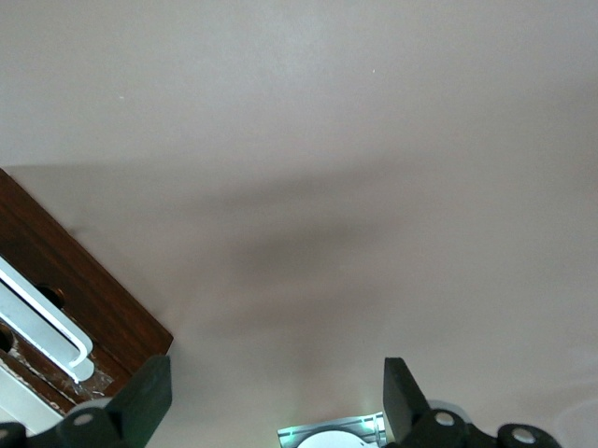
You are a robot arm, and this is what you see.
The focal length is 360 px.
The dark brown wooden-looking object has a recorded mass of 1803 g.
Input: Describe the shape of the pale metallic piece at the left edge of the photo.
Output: It is a long, narrow bar with a rounded end.
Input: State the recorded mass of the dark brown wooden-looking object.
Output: Its recorded mass is 1803 g.
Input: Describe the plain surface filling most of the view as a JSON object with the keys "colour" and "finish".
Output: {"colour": "greyish beige", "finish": "smooth, slightly shiny"}
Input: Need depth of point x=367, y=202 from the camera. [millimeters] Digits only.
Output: 539
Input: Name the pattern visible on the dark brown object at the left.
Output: Dark streaks like wood grain
